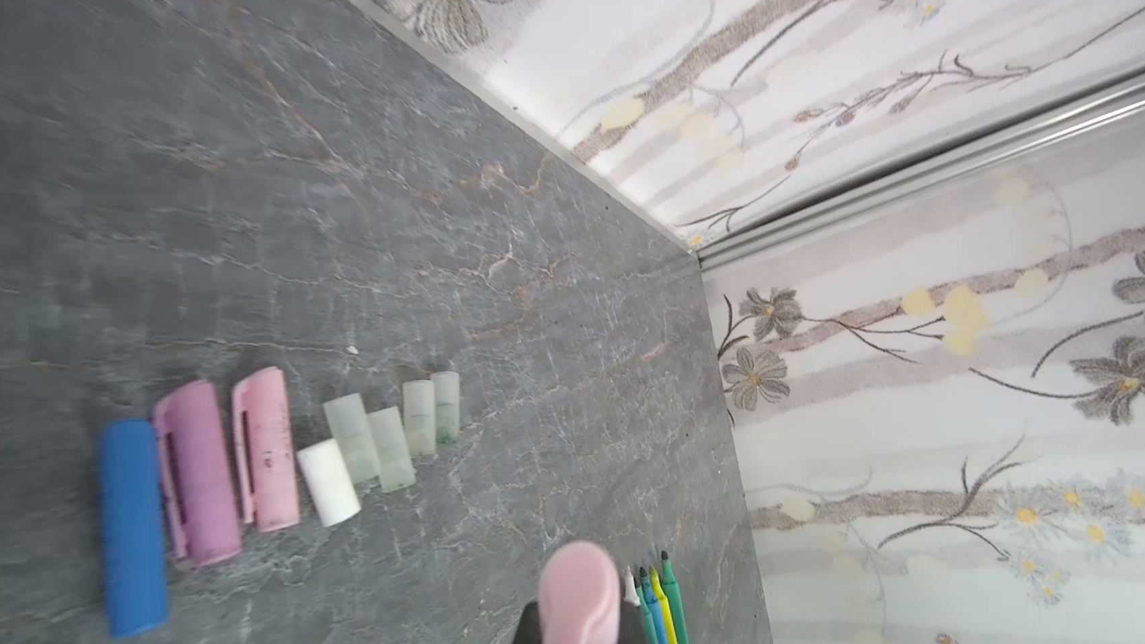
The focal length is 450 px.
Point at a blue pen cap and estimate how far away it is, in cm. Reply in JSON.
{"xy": [127, 443], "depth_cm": 13.8}
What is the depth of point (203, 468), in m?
0.154
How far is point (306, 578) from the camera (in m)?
0.181
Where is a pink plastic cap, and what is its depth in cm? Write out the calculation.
Position in the image: (263, 434)
Edges: (256, 373), (271, 530)
Size in the image = √((271 - 256)² + (530 - 373)²) = 158 px
Real size ≈ 5.6 cm
Depth = focal length × real size / size in the image = 450 × 5.6 / 158 = 15.9 cm
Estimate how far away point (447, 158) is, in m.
0.302
